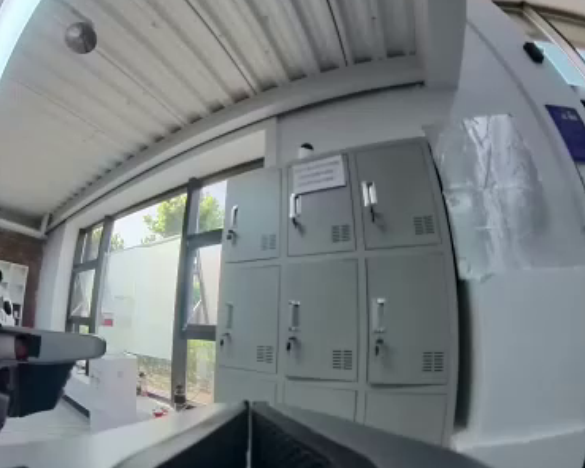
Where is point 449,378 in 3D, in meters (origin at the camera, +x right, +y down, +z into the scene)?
(0.510, 0.418, 0.608)

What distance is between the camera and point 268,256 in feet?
3.190

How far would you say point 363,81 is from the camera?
1.671m

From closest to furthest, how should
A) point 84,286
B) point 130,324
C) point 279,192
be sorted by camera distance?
point 279,192 → point 130,324 → point 84,286

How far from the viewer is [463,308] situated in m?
0.700

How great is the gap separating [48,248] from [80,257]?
3.063 feet

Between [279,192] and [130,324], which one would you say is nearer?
[279,192]

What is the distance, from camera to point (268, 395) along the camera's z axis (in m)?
0.755

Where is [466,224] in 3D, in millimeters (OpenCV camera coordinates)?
(616, -55, 785)

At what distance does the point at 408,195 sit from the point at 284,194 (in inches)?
19.47

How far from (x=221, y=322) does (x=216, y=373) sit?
0.223 meters

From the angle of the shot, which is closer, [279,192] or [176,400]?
[279,192]

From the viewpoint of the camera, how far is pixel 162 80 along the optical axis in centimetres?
167.0

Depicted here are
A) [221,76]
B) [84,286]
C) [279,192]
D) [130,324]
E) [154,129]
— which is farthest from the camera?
[84,286]

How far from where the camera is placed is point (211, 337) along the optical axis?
1762 mm

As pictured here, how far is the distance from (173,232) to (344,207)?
2.073 m

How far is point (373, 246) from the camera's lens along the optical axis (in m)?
0.848

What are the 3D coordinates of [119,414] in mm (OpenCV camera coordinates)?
(-1269, 1313, 1158)

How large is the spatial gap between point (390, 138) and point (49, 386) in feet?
6.043

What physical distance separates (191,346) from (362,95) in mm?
2500

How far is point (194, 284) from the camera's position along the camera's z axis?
6.650ft

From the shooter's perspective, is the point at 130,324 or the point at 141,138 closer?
the point at 130,324

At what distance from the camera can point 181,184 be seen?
2.551 meters
